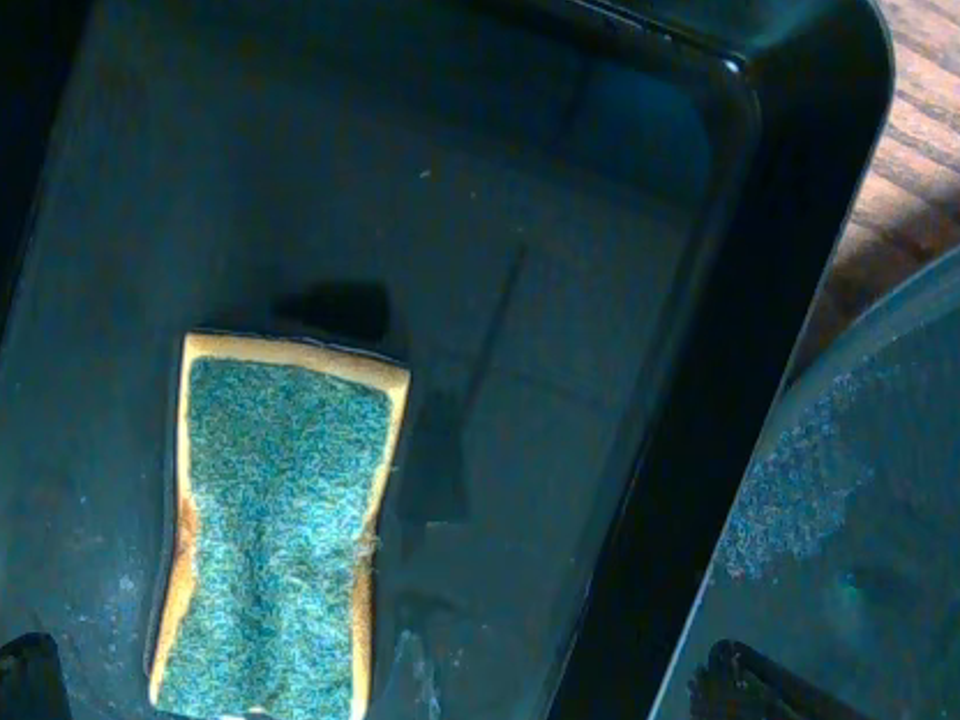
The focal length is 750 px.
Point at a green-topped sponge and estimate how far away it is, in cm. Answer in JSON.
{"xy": [291, 405], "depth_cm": 17.1}
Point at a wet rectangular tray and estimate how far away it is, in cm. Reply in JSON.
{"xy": [506, 190], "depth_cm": 19.5}
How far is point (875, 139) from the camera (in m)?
0.162
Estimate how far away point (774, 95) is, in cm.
19.2
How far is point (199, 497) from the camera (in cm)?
17.3
